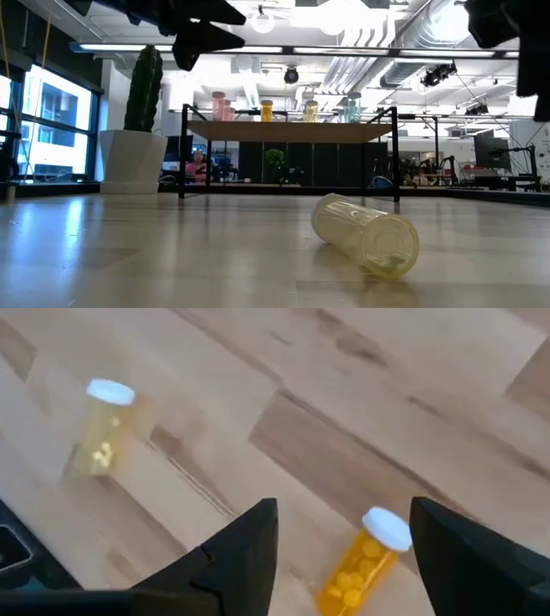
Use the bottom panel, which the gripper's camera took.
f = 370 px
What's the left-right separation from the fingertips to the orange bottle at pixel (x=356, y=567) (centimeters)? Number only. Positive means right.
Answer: +1.1
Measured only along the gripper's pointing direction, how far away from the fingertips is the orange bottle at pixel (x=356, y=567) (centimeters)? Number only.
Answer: 6.7
